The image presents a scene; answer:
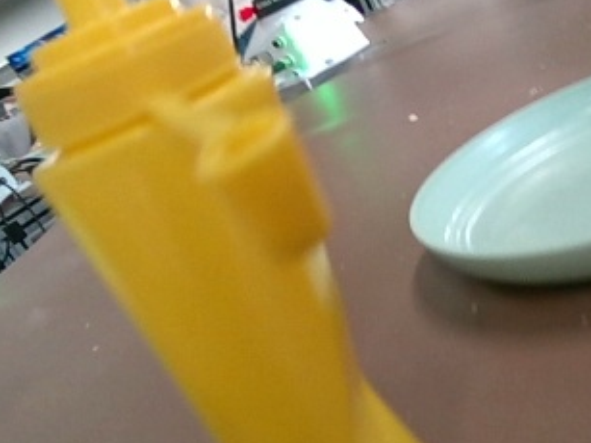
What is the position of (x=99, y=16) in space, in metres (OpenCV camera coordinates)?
(-0.029, -0.030, 0.116)

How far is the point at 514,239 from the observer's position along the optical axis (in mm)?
317

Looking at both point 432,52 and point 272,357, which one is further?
point 432,52

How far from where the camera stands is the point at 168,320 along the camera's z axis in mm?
123

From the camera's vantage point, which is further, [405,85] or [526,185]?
[405,85]

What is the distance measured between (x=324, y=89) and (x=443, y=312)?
741mm

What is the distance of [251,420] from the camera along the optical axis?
128mm

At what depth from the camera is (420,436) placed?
0.782ft

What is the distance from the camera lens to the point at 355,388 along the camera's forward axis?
13.6 cm

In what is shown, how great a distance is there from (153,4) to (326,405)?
0.07 meters

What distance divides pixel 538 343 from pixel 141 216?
6.99 inches

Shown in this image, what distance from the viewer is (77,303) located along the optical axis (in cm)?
60.8

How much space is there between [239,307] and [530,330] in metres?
0.17

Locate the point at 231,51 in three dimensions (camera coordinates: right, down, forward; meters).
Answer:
(-0.010, -0.029, 0.129)

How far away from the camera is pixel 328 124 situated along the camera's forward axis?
2.568 ft

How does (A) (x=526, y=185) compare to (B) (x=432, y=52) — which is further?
(B) (x=432, y=52)

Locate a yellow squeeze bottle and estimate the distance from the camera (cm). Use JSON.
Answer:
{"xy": [260, 336], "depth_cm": 12.3}

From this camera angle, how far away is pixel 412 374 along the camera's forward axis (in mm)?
273
